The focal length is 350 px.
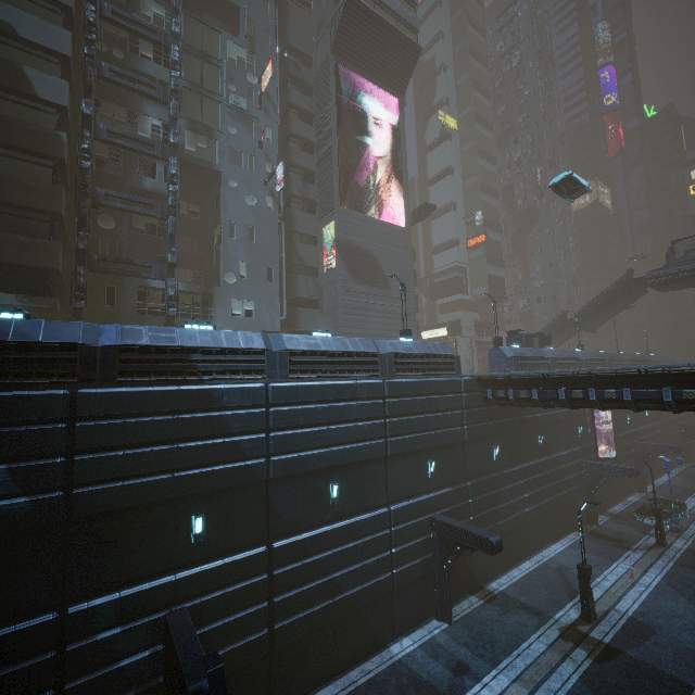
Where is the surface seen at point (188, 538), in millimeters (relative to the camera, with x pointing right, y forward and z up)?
(-5297, 11570, -6346)

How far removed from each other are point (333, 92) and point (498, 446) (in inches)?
1299

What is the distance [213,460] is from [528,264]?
73891mm

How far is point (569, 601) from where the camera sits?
60.1ft

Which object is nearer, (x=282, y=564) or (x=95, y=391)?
(x=95, y=391)

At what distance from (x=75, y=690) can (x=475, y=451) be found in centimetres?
1909

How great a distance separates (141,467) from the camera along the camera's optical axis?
10.8m

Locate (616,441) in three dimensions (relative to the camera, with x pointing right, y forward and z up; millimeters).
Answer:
(25403, 32844, -8878)

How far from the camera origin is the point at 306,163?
108ft

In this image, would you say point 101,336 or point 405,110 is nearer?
point 101,336

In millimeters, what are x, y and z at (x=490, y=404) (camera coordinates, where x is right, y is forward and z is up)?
(8835, 21500, -3527)

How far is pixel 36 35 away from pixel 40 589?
84.9 feet

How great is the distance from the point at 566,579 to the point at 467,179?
2155 inches

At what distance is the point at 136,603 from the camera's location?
10.4 metres

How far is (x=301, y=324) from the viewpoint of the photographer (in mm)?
30719

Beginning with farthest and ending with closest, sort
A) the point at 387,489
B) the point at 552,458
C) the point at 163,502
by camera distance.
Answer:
1. the point at 552,458
2. the point at 387,489
3. the point at 163,502

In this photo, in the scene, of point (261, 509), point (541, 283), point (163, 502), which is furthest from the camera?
point (541, 283)

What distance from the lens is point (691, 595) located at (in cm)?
1841

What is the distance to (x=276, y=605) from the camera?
12.8 meters

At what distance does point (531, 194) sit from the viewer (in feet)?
204

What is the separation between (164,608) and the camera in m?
10.9

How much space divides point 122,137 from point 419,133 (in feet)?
174

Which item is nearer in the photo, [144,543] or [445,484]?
[144,543]
